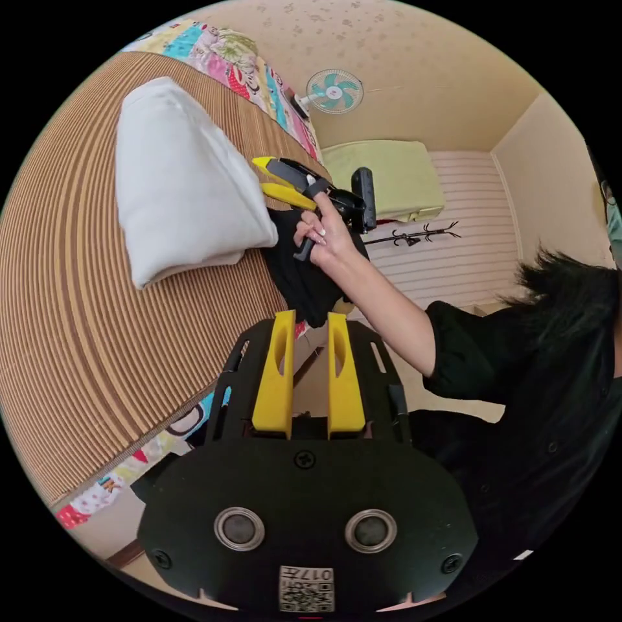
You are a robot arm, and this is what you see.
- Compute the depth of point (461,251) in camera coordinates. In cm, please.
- It's roughly 172 cm from the lens.
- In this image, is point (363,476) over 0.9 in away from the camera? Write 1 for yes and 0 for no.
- 1
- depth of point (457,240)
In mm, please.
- 1690 mm, roughly.
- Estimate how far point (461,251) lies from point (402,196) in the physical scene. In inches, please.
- About 41 in apart.
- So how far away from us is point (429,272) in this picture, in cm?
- Depth: 194 cm.
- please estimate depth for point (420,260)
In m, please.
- About 1.92 m.
